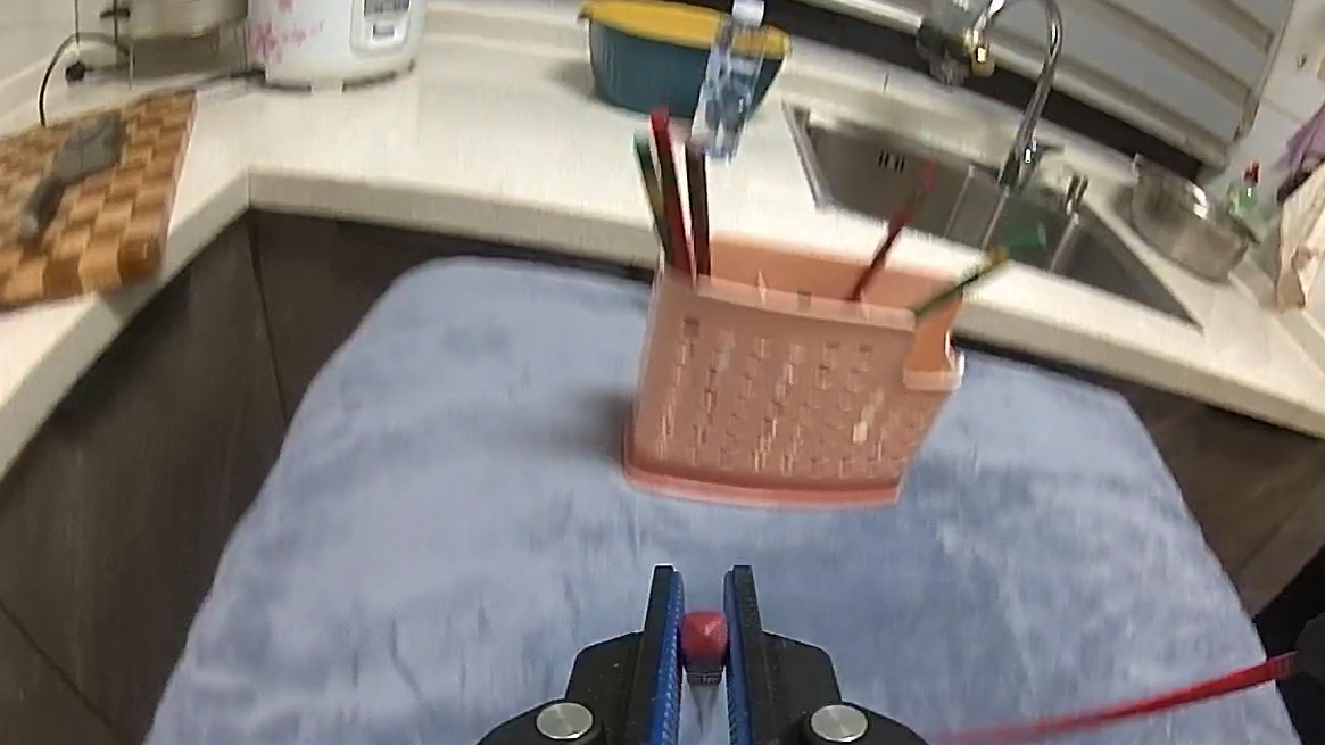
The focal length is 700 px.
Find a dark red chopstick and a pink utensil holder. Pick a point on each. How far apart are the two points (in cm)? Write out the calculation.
Dark red chopstick: at (880, 257), depth ≈ 39.7 cm
Pink utensil holder: at (779, 390), depth ≈ 38.0 cm
Gap in the image plane ≈ 10.1 cm
Depth gap = 39.7 − 38.0 = 1.7 cm
Total distance = √(gap in the image plane² + depth gap²) = √(10.1² + 1.7²) = 10.2 cm
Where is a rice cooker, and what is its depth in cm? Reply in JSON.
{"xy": [337, 0], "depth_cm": 62.8}
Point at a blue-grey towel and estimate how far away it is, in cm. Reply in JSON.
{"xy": [445, 529], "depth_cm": 36.2}
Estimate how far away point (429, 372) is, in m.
0.461
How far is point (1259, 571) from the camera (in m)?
0.942
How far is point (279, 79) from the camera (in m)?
0.680
